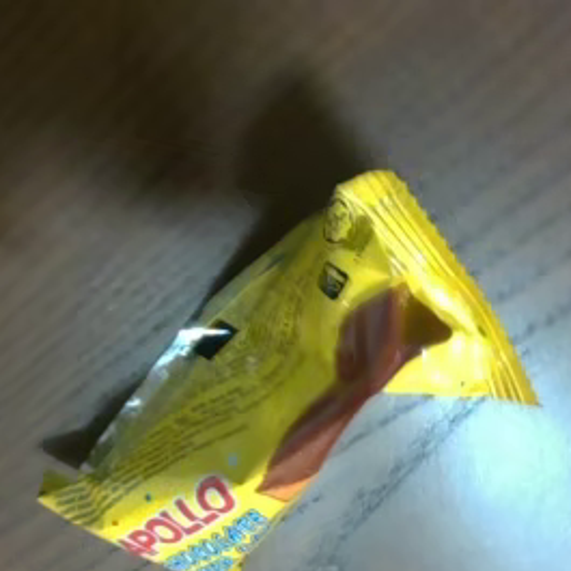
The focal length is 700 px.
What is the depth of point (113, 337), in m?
0.16
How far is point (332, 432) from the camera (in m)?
0.13
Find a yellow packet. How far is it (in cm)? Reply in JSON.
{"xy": [352, 315], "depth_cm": 12.0}
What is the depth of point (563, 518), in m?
0.18
